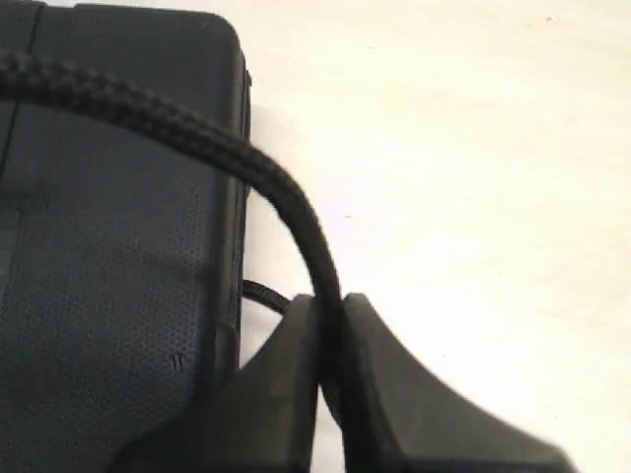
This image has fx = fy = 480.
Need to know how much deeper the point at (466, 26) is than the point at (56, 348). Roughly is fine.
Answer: 144 millimeters.
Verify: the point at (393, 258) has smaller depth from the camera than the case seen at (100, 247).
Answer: Nope.
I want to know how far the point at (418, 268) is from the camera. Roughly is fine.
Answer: 233 millimeters.
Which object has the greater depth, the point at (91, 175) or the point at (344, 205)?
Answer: The point at (344, 205).
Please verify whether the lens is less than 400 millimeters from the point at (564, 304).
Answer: Yep.
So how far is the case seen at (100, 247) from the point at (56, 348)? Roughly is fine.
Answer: 33 millimeters.
